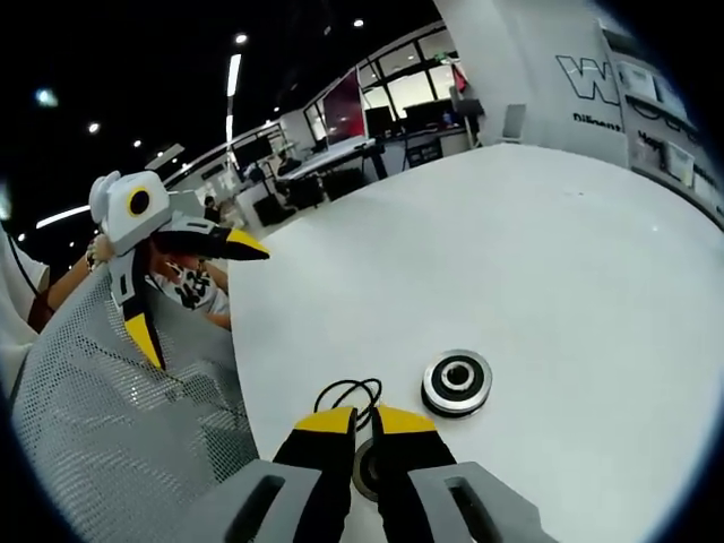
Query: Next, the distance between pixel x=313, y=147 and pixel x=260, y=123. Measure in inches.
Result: 55.0 in
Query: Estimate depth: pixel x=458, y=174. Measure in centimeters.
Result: 49.8 cm
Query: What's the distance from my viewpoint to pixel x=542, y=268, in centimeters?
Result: 19.2 cm
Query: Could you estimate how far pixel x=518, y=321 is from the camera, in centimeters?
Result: 15.9 cm
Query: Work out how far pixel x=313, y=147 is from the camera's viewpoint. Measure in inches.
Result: 179.1 in
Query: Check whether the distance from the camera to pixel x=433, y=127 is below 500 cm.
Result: Yes
